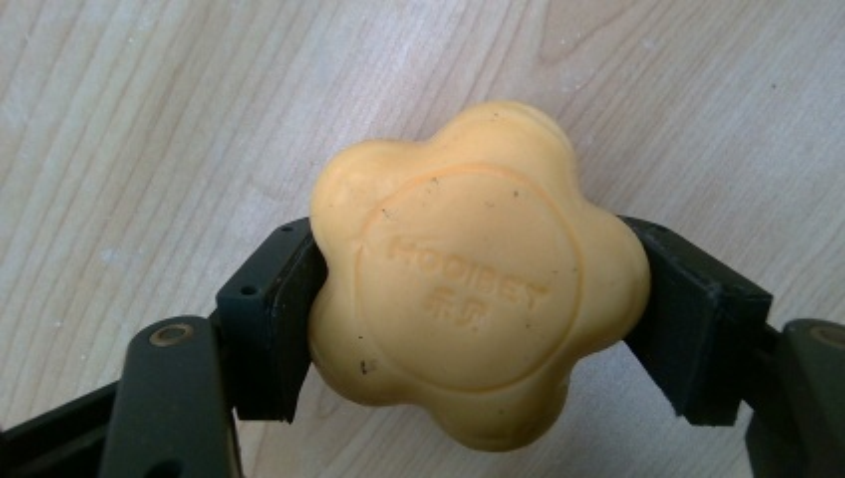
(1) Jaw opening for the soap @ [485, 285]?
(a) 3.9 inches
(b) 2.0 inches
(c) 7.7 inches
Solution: b
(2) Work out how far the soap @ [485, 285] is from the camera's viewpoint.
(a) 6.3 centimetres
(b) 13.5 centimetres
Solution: a
